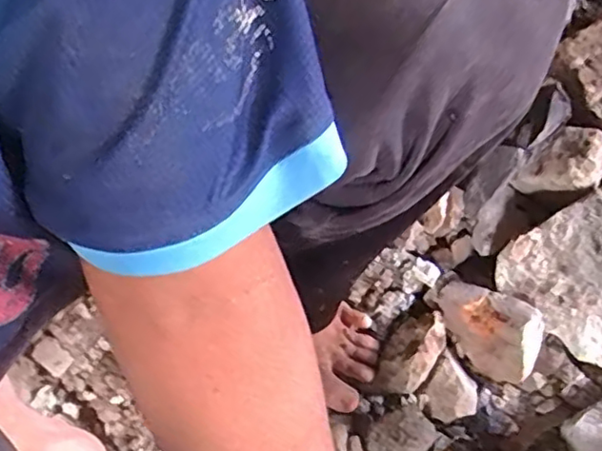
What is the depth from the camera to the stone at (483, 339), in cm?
64.1
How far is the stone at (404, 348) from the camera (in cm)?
63.8
